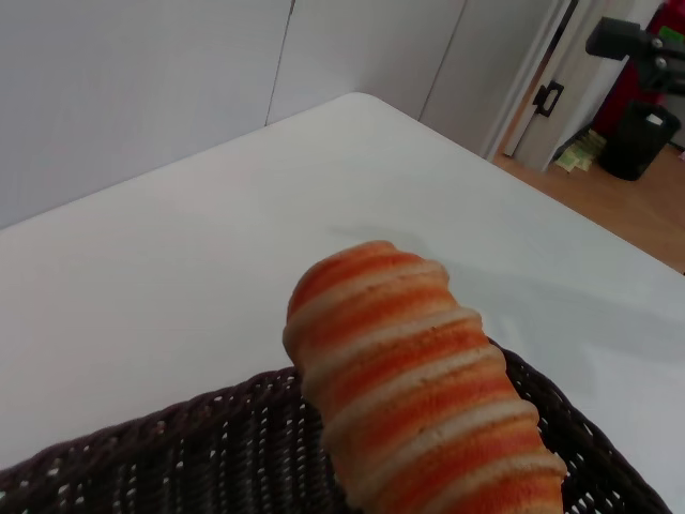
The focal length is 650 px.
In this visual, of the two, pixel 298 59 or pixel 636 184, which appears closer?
pixel 298 59

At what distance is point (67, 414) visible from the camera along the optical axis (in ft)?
1.22

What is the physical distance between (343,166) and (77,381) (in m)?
0.35

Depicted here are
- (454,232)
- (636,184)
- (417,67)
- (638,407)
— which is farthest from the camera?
(636,184)

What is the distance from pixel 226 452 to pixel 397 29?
0.61 m

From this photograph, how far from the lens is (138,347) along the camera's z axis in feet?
1.37

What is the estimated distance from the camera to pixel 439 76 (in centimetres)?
99.5

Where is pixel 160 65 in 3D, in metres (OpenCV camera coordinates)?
(-0.132, -0.146, 0.494)

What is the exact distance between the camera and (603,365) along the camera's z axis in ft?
1.71

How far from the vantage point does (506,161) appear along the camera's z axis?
7.719 ft

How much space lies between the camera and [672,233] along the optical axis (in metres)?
2.25

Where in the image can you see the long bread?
[412,397]

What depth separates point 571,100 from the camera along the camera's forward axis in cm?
213.4

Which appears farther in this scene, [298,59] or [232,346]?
[298,59]

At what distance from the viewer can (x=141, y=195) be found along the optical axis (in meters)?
0.53

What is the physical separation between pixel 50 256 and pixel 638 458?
16.96 inches

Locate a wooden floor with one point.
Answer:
(599, 205)

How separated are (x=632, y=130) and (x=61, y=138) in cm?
237.1

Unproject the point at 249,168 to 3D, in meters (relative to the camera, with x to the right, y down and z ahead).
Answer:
(-0.079, -0.085, 0.604)
